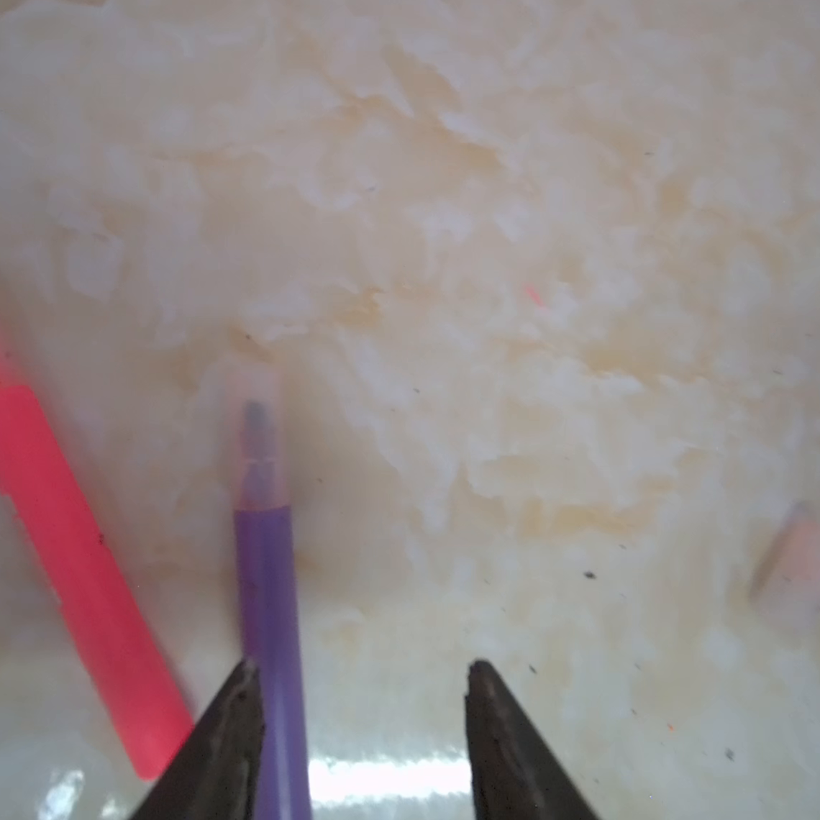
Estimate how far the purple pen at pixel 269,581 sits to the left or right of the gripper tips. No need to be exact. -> left: 2 centimeters
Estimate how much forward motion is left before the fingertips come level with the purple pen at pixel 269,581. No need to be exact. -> roughly 3 centimeters
